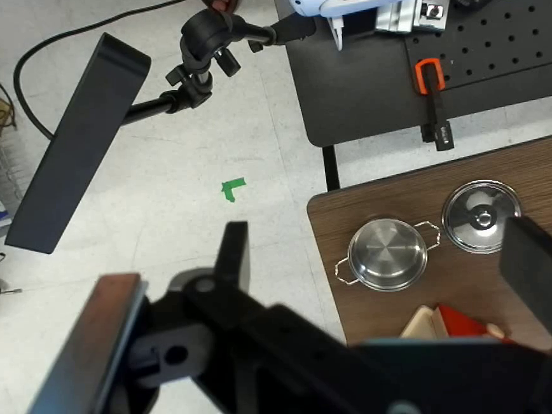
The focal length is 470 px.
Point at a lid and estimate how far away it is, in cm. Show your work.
Location: (484, 201)
Edges: (459, 247), (499, 182)
Size in the image = sqrt((499 - 459)**2 + (247 - 182)**2) = 76 px
Actual size ~ 9.8 cm
Depth = focal length * actual size / size in the image = 470 * 9.8 / 76 = 60.6 cm
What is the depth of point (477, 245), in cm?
60.9
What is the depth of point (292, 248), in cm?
145.1
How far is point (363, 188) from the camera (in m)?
0.623
